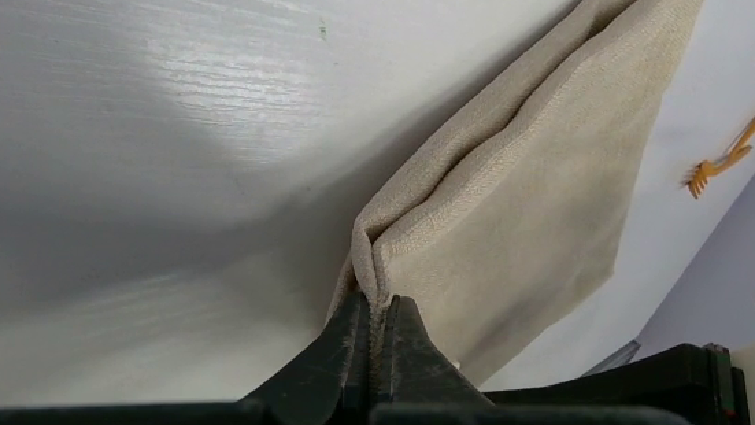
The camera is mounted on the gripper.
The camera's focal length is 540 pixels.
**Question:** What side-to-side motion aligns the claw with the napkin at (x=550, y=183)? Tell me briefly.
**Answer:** Looks like 2.8 inches to the right.

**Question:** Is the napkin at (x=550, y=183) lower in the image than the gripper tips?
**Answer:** No.

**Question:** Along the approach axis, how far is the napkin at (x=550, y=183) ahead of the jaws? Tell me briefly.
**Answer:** Estimated 3.5 inches.

